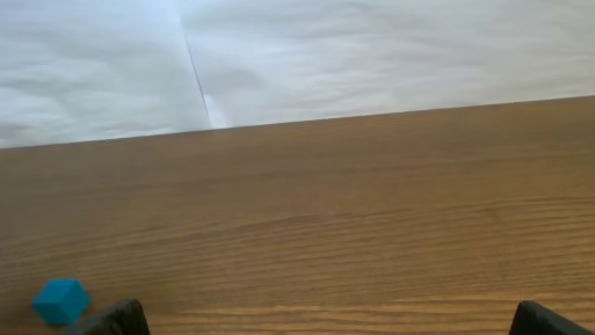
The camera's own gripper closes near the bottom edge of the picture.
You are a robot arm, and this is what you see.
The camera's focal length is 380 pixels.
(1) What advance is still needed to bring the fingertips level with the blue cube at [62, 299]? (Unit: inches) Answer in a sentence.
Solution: The fingertips would draw even with the blue cube at [62, 299] after a forward move of 6.3 inches.
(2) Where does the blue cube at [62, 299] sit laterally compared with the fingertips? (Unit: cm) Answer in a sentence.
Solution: Lining my fingers up with the blue cube at [62, 299] takes a sideways move of 22.3 centimetres left.
